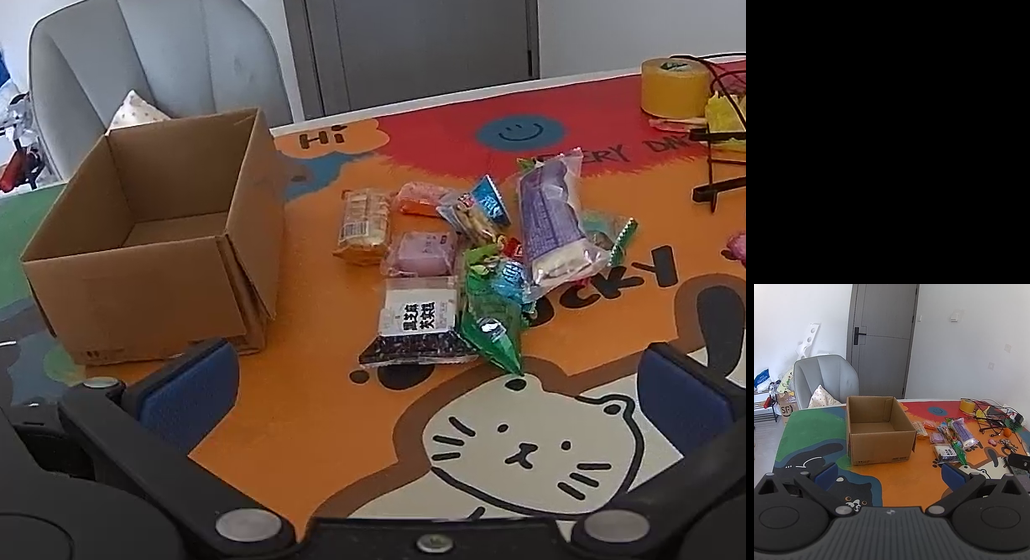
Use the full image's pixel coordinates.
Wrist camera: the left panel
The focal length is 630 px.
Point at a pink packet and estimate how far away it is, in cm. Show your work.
Position in the image: (421, 252)
Edge pixels: (389, 254), (456, 254)
Size in pixels = 456 - 389 = 67 px
Physical size ≈ 5.0 cm
Depth = focal length * physical size / size in pixels = 630 * 5.0 / 67 = 47.0 cm
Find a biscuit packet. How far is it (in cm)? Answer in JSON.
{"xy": [364, 225], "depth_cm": 49.5}
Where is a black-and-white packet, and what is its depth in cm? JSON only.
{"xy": [417, 322], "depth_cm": 38.3}
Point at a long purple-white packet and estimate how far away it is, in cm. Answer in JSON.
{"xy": [551, 212], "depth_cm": 43.4}
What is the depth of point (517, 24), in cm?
222.8
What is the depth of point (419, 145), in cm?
66.8
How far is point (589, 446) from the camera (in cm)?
32.4
